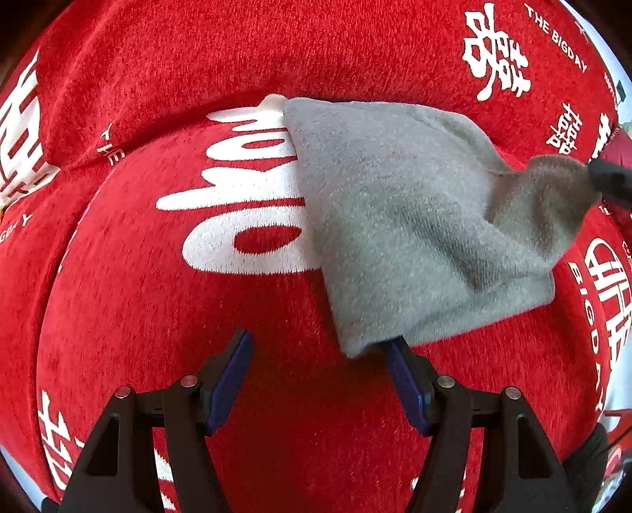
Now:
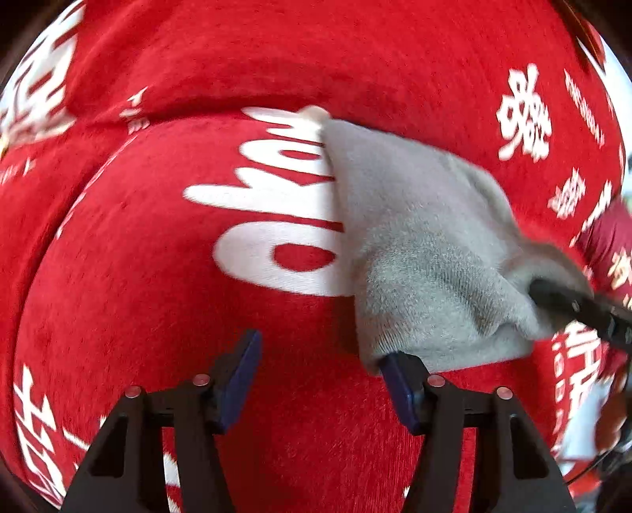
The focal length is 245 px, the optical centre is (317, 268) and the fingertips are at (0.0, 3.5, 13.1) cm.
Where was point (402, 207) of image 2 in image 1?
[359, 167]
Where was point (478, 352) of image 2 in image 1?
[483, 309]
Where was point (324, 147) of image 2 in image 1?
[287, 130]
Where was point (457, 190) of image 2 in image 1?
[429, 138]
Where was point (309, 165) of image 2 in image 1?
[272, 151]
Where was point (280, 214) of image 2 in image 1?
[243, 202]
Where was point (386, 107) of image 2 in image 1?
[340, 75]
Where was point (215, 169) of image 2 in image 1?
[183, 177]
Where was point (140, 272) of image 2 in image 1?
[124, 285]
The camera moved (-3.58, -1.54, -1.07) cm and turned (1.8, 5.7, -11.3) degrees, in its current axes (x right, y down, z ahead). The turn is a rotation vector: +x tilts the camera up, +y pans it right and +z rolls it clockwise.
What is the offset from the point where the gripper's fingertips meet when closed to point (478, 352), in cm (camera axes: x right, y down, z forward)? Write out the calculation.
Match in image 1: (483, 309)
Lens distortion: too large to triangulate
Estimated depth ≈ 12.0 cm
Right of the camera ≈ 9.9 cm
Down from the camera ≈ 5.2 cm
From the fingertips = (right, down, depth) - fingertips = (9.9, 5.2, 12.0) - (0.0, 3.5, 13.1) = (9.9, 1.7, -1.1) cm
Between the fingers? no
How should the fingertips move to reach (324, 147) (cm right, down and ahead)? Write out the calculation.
Match in image 1: (287, 130)
Lens distortion: large, but it mostly cancels out here
Without the rotation = (287, 130) rotated by (-1.8, -5.7, 11.3) degrees = (290, 133)
Disparity in x = 290 - 324 = -34 px
Pixels from centre = 290 - 317 = -27 px
Depth = (focal length * move right - pixels from centre * move ahead) / disparity = (245 * (-3.58) - (-27) * (-1.07)) / (-34) = (-877.1 - 28.89) / (-34) = -905.99 / (-34) = 26.6 cm
Right of the camera ≈ 0.9 cm
Down from the camera ≈ -14.4 cm
From the fingertips = (right, down, depth) - fingertips = (0.9, -14.4, 26.6) - (0.0, 3.5, 13.1) = (0.9, -17.9, 13.5) cm
Between the fingers? no
